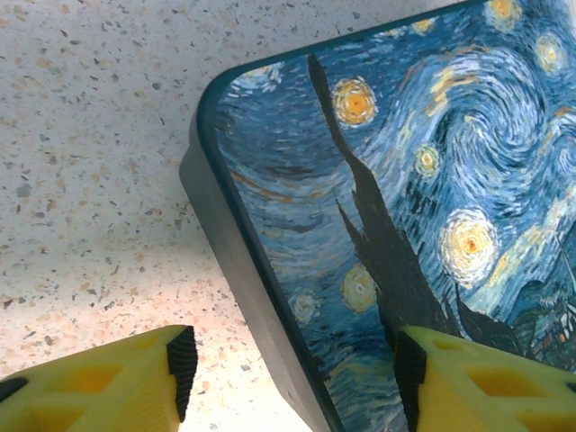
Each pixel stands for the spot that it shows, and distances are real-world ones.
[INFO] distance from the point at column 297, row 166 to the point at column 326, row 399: 2 in.
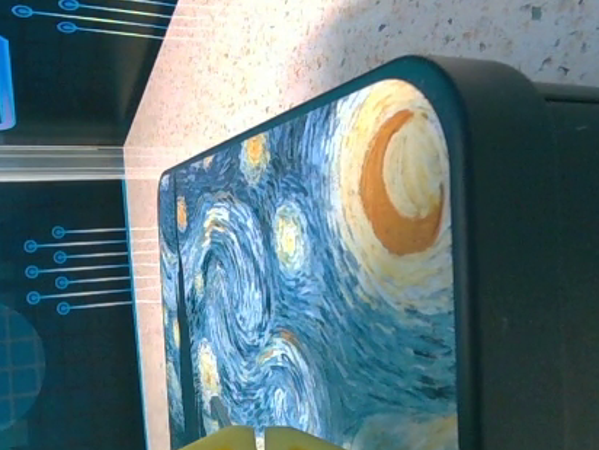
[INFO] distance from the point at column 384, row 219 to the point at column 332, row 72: 7 in.
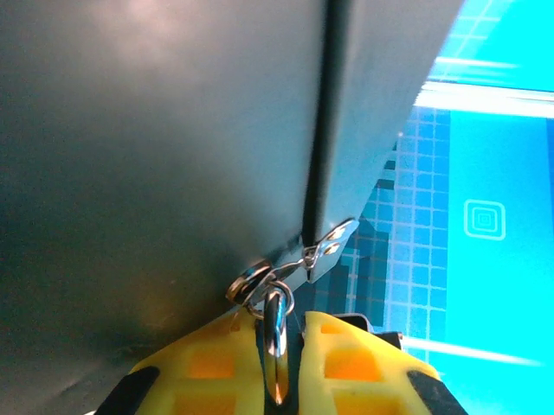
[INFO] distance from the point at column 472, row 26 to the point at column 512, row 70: 6 in.
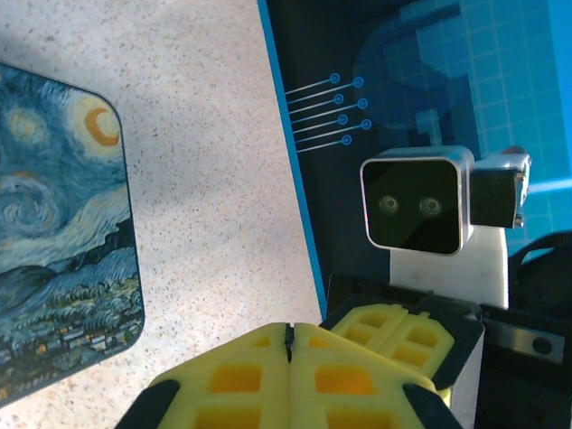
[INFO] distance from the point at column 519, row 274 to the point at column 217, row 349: 8 in.
